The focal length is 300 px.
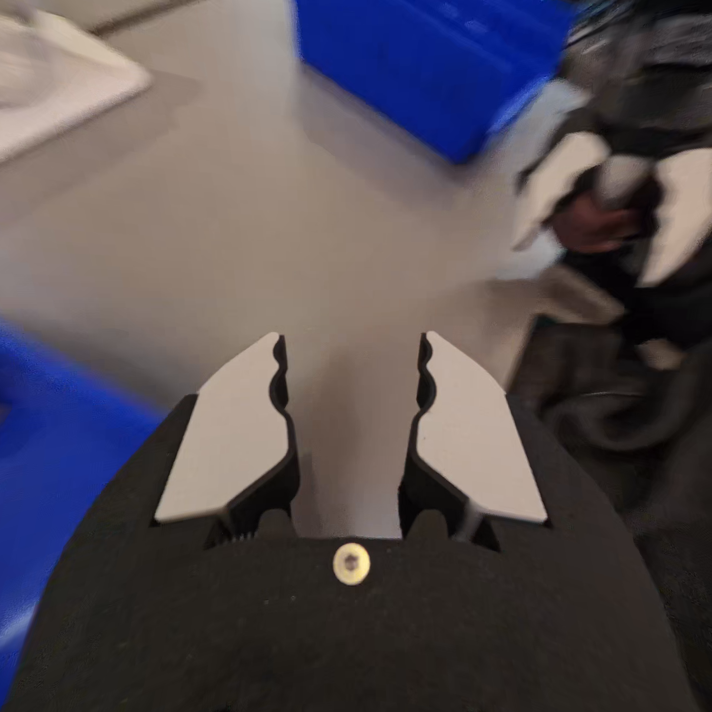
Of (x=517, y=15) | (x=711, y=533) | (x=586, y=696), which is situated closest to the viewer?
(x=586, y=696)

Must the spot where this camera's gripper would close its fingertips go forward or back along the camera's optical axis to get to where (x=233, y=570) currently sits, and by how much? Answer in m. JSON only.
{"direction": "back", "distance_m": 0.095}

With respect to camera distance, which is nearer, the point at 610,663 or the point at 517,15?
the point at 610,663

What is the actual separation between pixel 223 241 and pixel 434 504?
0.28 m

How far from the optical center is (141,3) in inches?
14.90

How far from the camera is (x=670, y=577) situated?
8.64 inches

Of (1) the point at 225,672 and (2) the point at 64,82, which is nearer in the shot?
(1) the point at 225,672

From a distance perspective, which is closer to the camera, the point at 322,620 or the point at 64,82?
the point at 322,620

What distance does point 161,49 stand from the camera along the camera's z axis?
1.158 feet

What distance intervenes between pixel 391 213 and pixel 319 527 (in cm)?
30.4

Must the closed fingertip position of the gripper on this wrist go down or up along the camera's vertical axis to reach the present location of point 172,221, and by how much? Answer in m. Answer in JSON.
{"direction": "up", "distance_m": 0.114}

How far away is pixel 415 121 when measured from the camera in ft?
1.19

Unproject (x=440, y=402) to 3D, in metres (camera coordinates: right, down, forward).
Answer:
(0.025, 0.014, 0.087)

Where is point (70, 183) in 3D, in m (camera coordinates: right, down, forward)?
(-0.257, -0.155, 0.268)

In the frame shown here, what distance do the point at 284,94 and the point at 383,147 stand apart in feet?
0.45

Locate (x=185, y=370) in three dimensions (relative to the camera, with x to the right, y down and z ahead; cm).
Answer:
(-13.0, 1.1, 22.8)

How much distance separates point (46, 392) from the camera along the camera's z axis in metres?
0.21

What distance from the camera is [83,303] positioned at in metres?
0.23

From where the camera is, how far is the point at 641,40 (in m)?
2.31

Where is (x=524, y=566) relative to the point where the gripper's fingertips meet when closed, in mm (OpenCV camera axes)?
(31, 46, -91)

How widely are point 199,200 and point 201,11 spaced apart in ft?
1.08

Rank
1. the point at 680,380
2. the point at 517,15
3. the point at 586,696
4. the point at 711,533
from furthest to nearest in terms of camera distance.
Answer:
the point at 517,15, the point at 680,380, the point at 711,533, the point at 586,696

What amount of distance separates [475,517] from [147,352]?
25.0 centimetres

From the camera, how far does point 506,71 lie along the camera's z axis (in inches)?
10.83

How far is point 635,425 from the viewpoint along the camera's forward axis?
0.28 m

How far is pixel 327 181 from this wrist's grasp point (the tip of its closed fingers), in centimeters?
25.7

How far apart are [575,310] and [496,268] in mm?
153
